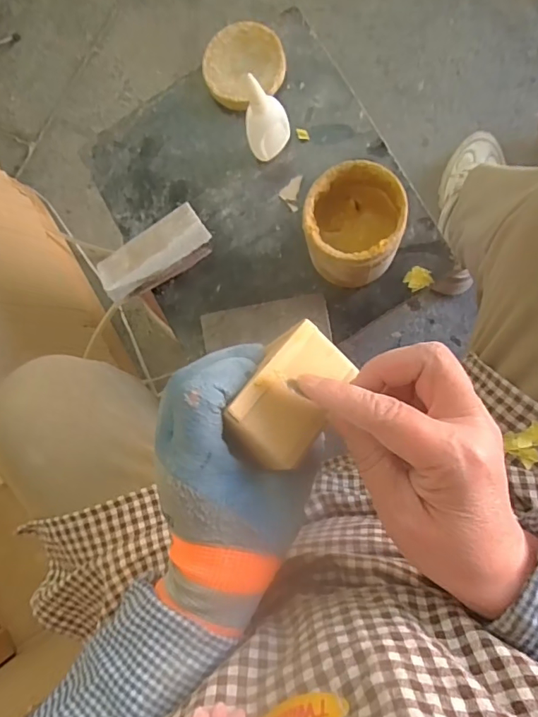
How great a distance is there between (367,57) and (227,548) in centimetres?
89.3

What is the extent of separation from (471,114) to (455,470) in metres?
0.810

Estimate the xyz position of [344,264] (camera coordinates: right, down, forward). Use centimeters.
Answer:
(6.0, -7.5, 38.8)

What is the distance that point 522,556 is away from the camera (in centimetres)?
24.0

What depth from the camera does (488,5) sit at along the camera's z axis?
83.1 centimetres

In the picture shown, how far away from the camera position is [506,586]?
233 mm

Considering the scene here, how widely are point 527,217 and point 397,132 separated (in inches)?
20.61

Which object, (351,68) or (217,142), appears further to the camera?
(351,68)

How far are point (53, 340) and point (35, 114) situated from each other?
1.733 ft

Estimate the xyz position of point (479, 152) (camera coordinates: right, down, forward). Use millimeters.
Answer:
(333, -327, 768)

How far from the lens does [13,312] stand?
68.5cm

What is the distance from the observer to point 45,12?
38.53 inches

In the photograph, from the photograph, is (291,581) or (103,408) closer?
(291,581)

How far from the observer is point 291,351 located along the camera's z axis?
271 millimetres

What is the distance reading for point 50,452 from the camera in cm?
43.1

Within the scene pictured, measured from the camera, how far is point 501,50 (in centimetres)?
82.2

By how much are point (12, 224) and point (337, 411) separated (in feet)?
2.432

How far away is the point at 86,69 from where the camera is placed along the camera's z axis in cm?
95.2

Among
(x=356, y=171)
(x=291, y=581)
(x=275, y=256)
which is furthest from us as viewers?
(x=275, y=256)

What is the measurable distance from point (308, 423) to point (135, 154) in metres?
0.393

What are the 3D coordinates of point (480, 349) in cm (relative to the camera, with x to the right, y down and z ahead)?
(18.6, -0.8, 42.5)

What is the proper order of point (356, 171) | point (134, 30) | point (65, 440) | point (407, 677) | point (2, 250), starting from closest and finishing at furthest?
1. point (407, 677)
2. point (356, 171)
3. point (65, 440)
4. point (2, 250)
5. point (134, 30)

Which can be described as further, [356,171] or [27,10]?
[27,10]
